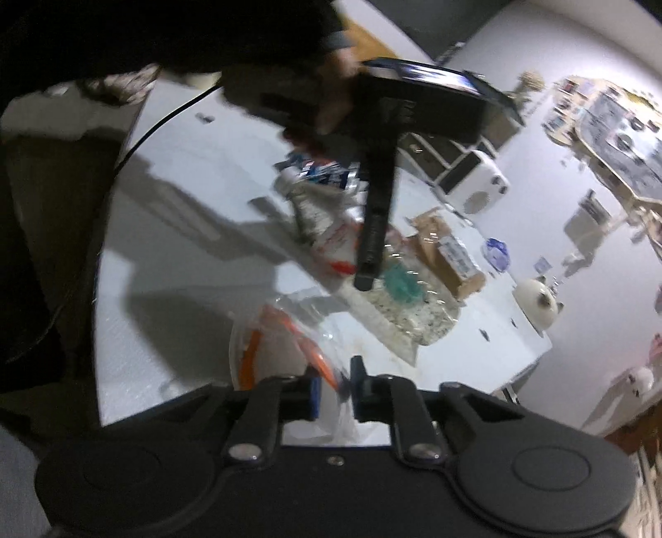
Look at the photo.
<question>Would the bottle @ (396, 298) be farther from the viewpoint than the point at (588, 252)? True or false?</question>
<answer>false</answer>
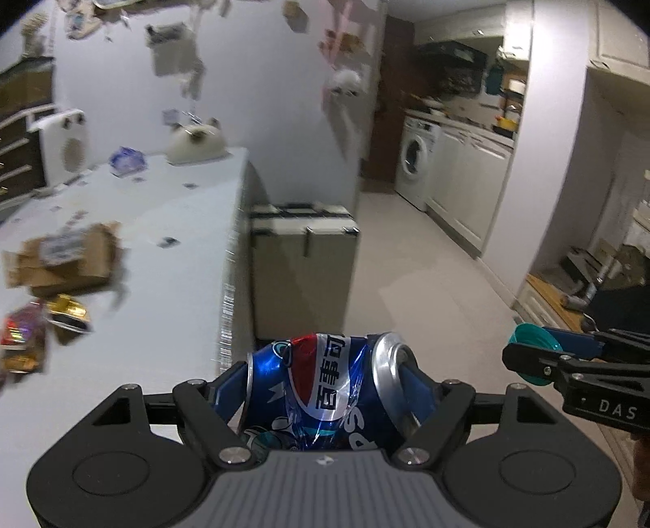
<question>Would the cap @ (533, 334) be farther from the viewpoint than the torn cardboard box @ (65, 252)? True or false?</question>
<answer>false</answer>
